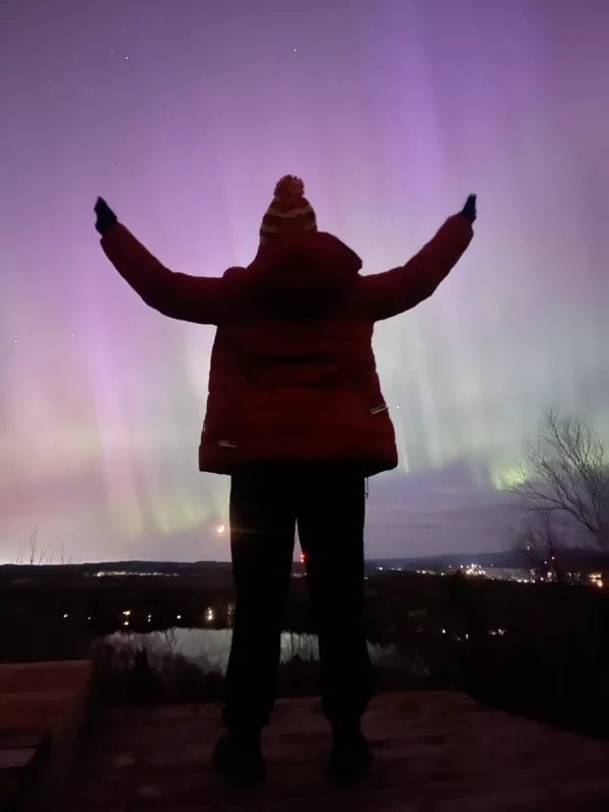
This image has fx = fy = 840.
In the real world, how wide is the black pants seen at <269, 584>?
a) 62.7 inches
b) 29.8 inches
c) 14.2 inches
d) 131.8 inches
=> c) 14.2 inches
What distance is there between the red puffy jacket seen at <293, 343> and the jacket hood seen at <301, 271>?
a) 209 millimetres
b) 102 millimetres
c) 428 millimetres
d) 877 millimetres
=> a) 209 millimetres
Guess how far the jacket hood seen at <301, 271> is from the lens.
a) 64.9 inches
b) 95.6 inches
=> b) 95.6 inches
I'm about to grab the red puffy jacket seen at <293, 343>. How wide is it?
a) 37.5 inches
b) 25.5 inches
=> b) 25.5 inches
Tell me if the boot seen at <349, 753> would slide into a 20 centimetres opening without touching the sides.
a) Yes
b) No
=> a) Yes
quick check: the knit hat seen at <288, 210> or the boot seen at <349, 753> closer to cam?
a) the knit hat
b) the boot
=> b) the boot
